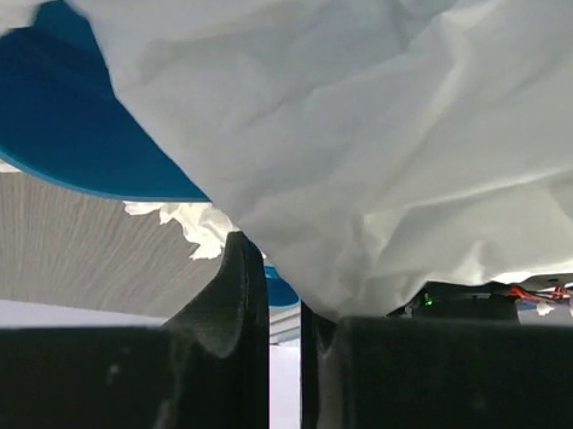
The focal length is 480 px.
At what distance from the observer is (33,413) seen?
31 mm

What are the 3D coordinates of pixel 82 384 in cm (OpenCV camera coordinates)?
(-1.4, 1.1, 3.2)

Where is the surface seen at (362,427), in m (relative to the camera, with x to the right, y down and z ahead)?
(0.005, 0.013, 0.030)

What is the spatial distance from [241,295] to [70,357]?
0.062 m

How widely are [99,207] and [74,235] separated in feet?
0.146

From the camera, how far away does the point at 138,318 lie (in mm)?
441

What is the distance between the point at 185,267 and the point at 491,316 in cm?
18.0

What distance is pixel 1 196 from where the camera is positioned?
0.202 meters

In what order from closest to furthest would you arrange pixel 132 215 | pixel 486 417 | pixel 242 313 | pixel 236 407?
pixel 486 417, pixel 236 407, pixel 242 313, pixel 132 215

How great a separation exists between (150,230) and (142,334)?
0.680ft

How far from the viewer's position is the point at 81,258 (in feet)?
0.913

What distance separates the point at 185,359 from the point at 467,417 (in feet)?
0.071

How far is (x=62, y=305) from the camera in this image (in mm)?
397

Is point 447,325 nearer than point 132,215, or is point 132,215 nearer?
point 447,325

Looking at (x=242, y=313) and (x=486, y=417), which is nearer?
(x=486, y=417)

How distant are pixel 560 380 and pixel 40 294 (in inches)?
15.41

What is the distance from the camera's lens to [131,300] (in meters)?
0.374

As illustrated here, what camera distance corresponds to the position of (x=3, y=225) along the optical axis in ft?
0.765

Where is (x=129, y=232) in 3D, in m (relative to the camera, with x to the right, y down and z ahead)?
(-0.078, 0.009, 0.239)

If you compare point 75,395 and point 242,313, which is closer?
point 75,395

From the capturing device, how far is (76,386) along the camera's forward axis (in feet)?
0.106

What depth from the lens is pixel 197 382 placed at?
4.3 centimetres

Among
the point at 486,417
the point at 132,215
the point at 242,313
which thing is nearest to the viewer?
the point at 486,417
